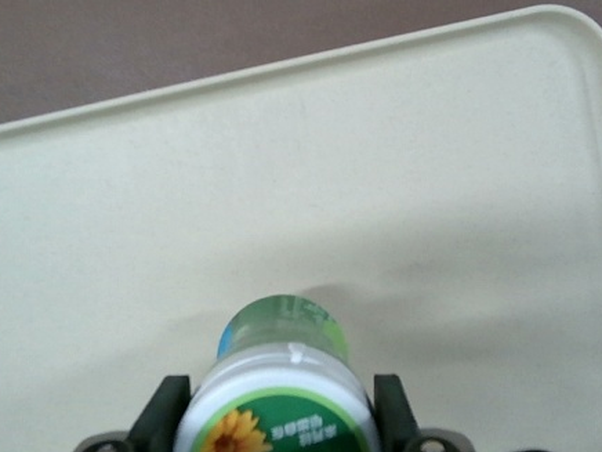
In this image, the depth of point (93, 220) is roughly 26.0 cm.
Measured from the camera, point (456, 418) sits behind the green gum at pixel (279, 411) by 13.2 cm.
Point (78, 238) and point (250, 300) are 8.9 cm apart.
